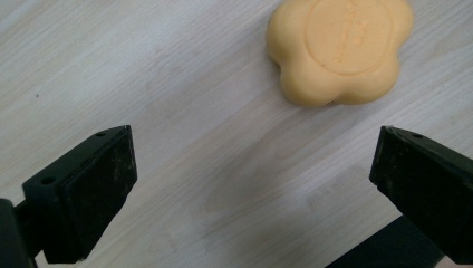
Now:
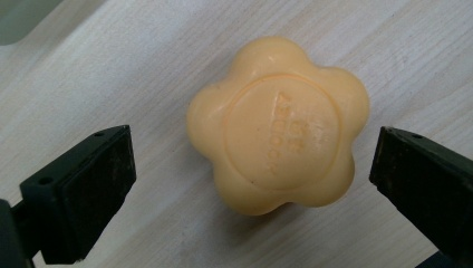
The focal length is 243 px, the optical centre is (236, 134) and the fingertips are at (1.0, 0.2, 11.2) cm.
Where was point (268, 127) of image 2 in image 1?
[338, 24]
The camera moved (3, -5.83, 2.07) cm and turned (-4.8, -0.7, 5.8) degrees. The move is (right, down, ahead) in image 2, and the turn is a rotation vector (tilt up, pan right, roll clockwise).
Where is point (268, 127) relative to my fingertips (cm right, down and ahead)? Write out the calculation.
In image 1: (338, 24)
Lens distortion: small
With the camera's turn undone = (338, 24) rotated by (4.8, 0.7, -5.8) degrees = (333, -13)
Parallax in y = -13 - 127 = -140 px
Pixels from centre = -13 - 134 = -147 px
Depth = (focal length · move down - pixels from centre · move ahead) / parallax = (243 · (-5.83) - (-147) · 2.07) / (-140) = (-1416.69 - (-304.29)) / (-140) = -1112.4 / (-140) = 7.9 cm
Right of the camera = (x - centre x) · depth / focal length = (268 - 236) · 7.9 / 243 = 1.0 cm
Down from the camera = (y - centre y) · depth / focal length = (127 - 134) · 7.9 / 243 = -0.2 cm
Offset = (right, down, depth) - fingertips = (1.0, -0.2, 7.9) - (1.0, 0.2, 11.2) = (0.0, -0.4, -3.3) cm
Would closing now pinch that exact spot? maybe
